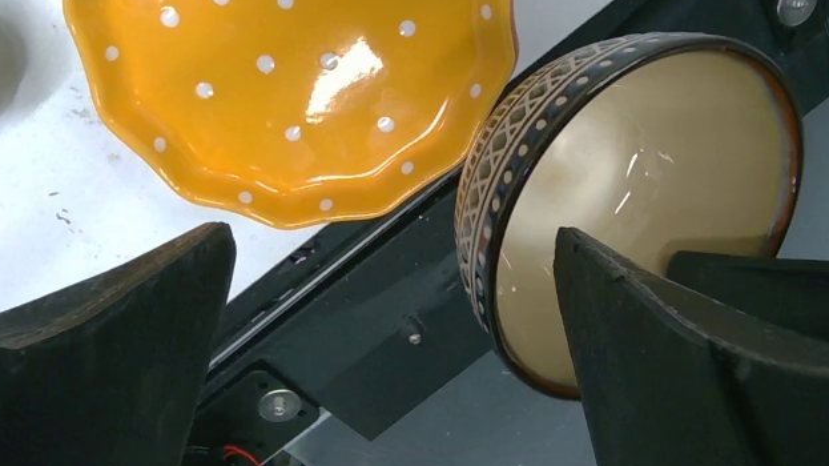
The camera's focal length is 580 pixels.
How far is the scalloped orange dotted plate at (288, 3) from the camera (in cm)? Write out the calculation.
Physical span ≈ 19.5 cm
Opposite edges: (75, 35), (514, 35)
Span in the image = 514 − 75 = 439 px
Depth = focal length × physical span / span in the image = 580 × 19.5 / 439 = 25.8 cm
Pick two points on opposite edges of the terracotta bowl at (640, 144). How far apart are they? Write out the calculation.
Physical span ≈ 10.4 cm
Opposite edges: (470, 296), (778, 73)
Span in the image = √((778 − 470)² + (296 − 73)²) = 380 px
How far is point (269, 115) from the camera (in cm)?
28.5
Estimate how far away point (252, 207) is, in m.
0.293
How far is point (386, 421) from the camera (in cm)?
44.8
